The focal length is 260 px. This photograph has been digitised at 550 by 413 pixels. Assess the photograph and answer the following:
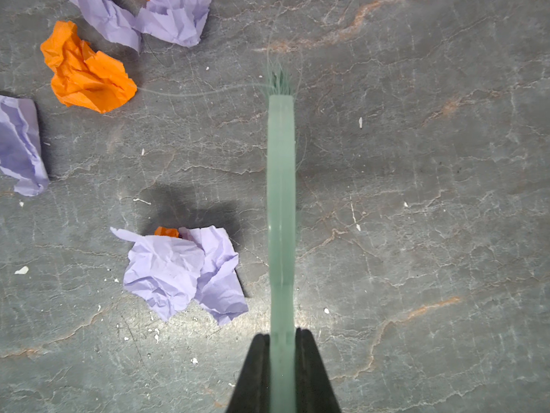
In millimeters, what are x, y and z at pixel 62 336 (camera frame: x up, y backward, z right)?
(-106, -232, -186)

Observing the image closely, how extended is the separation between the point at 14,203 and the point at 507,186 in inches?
17.47

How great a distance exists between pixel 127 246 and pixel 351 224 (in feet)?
0.66

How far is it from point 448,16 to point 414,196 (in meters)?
0.16

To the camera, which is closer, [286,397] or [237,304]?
[286,397]

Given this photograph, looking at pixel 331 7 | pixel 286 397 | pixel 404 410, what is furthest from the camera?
pixel 404 410

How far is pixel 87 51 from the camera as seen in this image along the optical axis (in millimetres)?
213

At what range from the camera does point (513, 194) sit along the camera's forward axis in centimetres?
23.6

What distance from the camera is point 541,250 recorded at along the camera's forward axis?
0.24 meters

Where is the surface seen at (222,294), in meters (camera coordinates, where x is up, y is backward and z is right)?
(-0.071, -0.227, -0.046)

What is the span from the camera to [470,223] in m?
0.24

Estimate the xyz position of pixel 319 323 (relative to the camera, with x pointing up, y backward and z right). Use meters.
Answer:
(-0.100, -0.237, 0.041)

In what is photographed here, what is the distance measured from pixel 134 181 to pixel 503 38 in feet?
1.17

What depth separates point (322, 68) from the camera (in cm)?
22.5

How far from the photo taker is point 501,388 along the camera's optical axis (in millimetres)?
246

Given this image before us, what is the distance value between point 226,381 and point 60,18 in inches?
13.01

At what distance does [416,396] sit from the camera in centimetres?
24.4

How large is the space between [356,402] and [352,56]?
29.8 cm

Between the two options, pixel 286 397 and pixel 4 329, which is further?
pixel 4 329

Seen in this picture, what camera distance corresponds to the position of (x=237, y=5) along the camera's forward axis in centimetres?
22.0

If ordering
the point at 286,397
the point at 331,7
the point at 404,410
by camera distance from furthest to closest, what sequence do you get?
the point at 404,410, the point at 331,7, the point at 286,397

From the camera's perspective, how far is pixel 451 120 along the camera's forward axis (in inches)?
9.07
